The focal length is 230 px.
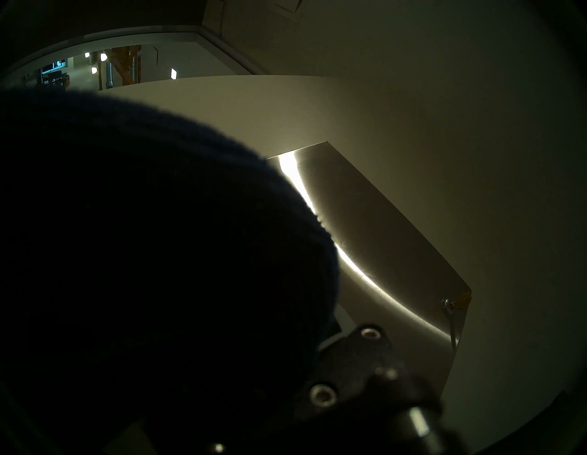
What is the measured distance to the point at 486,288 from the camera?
15.21 inches

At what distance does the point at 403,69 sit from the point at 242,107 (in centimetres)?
102.5

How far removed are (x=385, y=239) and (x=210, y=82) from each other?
1.451ft

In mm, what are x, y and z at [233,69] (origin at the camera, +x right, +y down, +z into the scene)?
(-368, -1020, 1351)

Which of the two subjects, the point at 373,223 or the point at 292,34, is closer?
the point at 373,223

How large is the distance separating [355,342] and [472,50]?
132.7cm

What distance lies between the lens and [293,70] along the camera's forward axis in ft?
4.361

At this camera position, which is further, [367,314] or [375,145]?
[375,145]

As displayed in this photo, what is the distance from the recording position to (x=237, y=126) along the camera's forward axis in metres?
0.363

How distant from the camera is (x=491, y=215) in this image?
0.581 metres

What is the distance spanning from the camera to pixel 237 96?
0.420m

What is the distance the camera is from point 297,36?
123.1 centimetres

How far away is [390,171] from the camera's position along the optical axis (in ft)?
1.490

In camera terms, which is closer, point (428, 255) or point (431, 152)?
point (428, 255)

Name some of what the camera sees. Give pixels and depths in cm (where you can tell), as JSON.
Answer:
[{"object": "cloth", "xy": [142, 253]}, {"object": "steel panel", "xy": [380, 238], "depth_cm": 25.6}]

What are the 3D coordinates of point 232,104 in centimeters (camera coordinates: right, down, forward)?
(-10.7, -22.5, 39.6)

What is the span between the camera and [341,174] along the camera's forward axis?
0.300 metres

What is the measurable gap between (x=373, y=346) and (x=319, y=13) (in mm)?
1633
